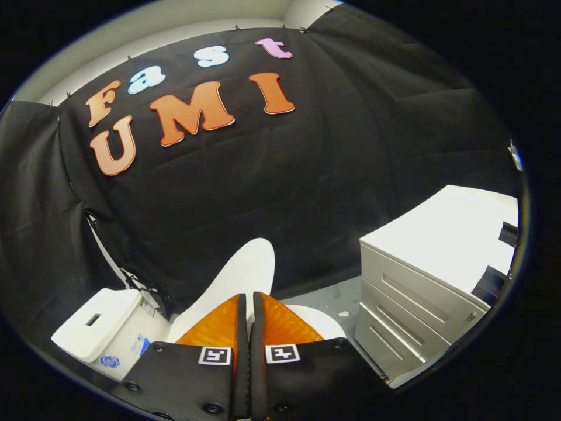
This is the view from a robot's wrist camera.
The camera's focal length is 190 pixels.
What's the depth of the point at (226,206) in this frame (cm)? Around 100.7 centimetres.
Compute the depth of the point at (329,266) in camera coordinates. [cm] Looks like 123.0 centimetres.
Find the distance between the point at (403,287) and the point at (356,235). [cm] They're about 86.9 centimetres apart.
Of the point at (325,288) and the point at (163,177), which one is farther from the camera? The point at (325,288) is further away.
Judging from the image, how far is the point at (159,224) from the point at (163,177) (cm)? Looks like 33.4 centimetres.
